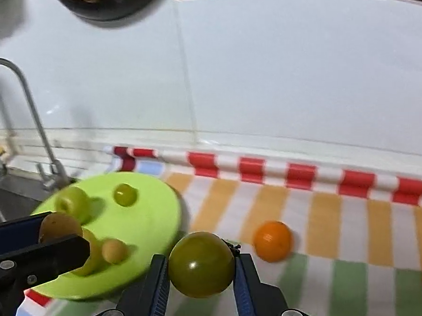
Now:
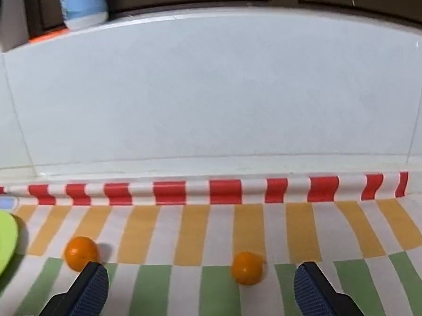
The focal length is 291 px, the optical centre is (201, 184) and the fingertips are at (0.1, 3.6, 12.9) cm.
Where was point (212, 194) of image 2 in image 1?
[395, 192]
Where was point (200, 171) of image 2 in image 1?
[386, 165]
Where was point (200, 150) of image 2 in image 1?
[391, 143]
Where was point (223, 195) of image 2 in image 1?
[403, 194]
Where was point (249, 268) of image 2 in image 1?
out of view
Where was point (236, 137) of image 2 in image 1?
out of view
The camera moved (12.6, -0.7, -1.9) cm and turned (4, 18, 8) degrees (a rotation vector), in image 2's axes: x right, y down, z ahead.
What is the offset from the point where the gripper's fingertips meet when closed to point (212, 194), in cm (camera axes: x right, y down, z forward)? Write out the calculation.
Match in image 1: (395, 192)
Lens distortion: too large to triangulate
Depth ≈ 39.1 cm
Right of the camera = (x − centre x) × depth ÷ focal length = (212 − 201) × 39.1 ÷ 291 = 1.5 cm
Down from the camera = (y − centre y) × depth ÷ focal length = (194 − 184) × 39.1 ÷ 291 = 1.3 cm
Offset = (right, down, depth) − fingertips = (1.5, 1.3, 39.1) − (0.1, 3.6, 12.9) = (1.4, -2.3, 26.2) cm
Between the fingers? no
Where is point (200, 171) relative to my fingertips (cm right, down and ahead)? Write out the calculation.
Match in image 1: (386, 165)
Lens distortion: too large to triangulate
Depth ≈ 39.1 cm
Right of the camera = (x − centre x) × depth ÷ focal length = (200 − 201) × 39.1 ÷ 291 = -0.1 cm
Down from the camera = (y − centre y) × depth ÷ focal length = (171 − 184) × 39.1 ÷ 291 = -1.7 cm
Offset = (right, down, depth) − fingertips = (-0.1, -1.7, 39.1) − (0.1, 3.6, 12.9) = (-0.2, -5.3, 26.2) cm
Between the fingers? no
